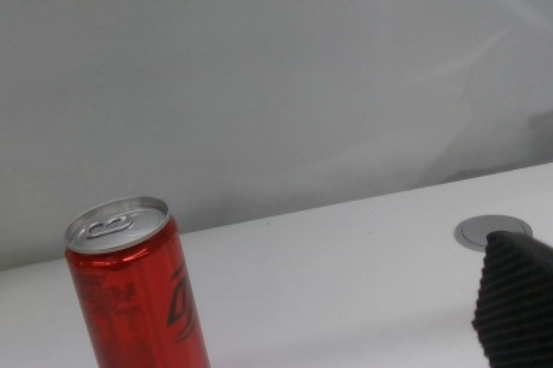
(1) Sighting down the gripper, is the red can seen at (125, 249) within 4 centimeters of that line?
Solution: No.
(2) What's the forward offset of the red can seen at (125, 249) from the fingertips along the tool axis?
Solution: 154 millimeters.
